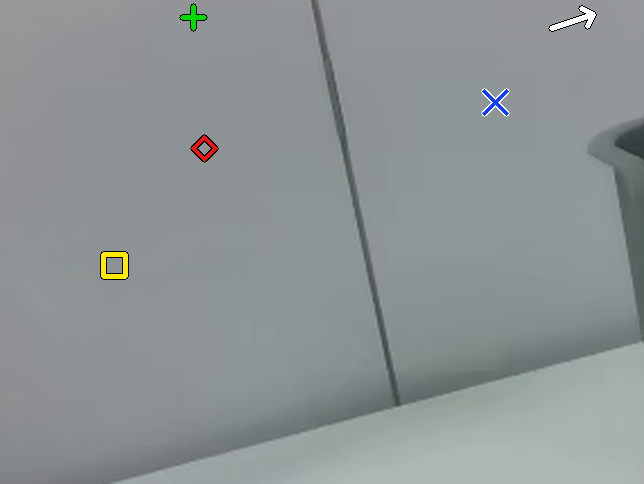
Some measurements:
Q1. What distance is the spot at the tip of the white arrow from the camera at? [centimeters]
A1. 83.1 cm

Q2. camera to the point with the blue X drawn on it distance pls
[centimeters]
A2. 83.5 cm

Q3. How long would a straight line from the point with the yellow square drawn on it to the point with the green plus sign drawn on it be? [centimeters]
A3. 15.4 cm

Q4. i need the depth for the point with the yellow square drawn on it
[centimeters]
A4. 82.7 cm

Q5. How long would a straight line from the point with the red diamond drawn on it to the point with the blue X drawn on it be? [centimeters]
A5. 17.8 cm

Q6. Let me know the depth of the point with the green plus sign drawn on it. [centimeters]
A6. 79.9 cm

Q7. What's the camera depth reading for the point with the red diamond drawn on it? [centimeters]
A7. 81.8 cm

